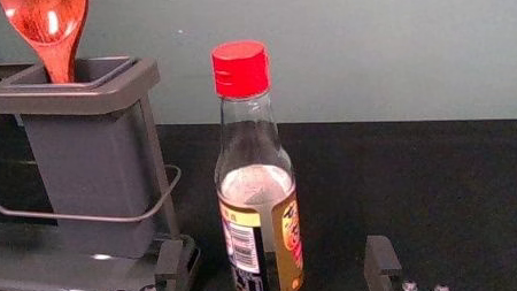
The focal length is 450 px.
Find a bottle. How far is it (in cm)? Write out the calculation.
Pixel: (253, 176)
Endpoints: (216, 182), (292, 170)
Size in pixels = √((292 − 216)² + (182 − 170)²) = 77 px
True size ≈ 4.4 cm
Distance = focal length × true size / size in pixels = 450 × 4.4 / 77 = 25.7 cm
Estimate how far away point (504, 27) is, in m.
0.728
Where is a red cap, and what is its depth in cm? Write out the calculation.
Pixel: (238, 61)
Endpoints: (238, 42), (244, 97)
Size in pixels = √((244 − 238)² + (97 − 42)²) = 55 px
True size ≈ 3.1 cm
Distance = focal length × true size / size in pixels = 450 × 3.1 / 55 = 25.4 cm
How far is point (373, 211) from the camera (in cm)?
36.8
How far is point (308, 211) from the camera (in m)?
0.378
